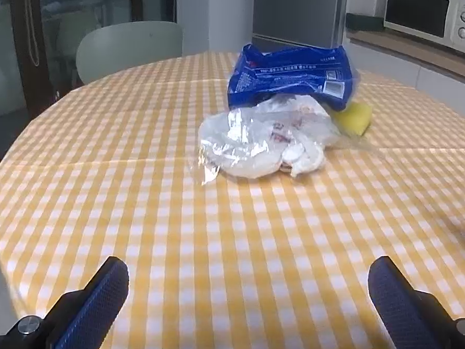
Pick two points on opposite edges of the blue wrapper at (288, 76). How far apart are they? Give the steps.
True span ≈ 15.3 cm
Opposite edges: (231, 75), (358, 78)
Span in the image = √((358 - 231)² + (78 - 75)²) = 127 px
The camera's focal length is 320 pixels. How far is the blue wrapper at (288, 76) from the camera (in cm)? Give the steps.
Depth = focal length · true span / span in the image = 320 · 15.3 / 127 = 38.6 cm
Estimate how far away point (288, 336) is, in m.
0.178
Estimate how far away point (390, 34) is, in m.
1.295
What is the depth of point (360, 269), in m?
0.223
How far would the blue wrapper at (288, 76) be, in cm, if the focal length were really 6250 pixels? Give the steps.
Depth = focal length · true span / span in the image = 6250 · 15.3 / 127 = 753.0 cm
